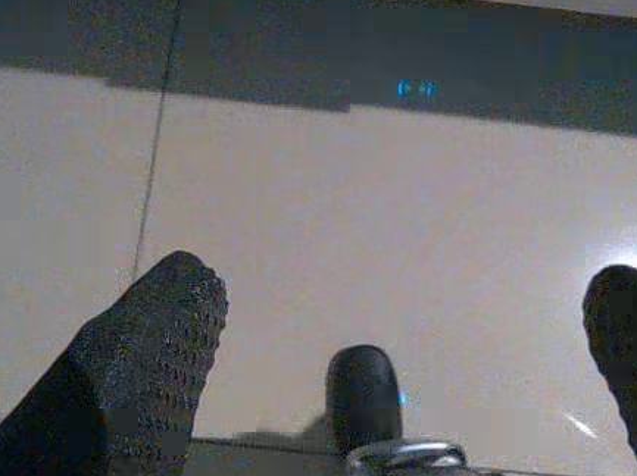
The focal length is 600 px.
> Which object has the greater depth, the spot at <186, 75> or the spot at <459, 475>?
The spot at <186, 75>
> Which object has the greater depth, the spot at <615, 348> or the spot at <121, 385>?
The spot at <615, 348>
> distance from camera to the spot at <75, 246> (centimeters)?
Roughly 65.9 centimetres
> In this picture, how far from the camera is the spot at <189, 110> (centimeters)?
Roughly 67.5 centimetres
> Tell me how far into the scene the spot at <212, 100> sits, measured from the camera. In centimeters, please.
Roughly 67.3 centimetres
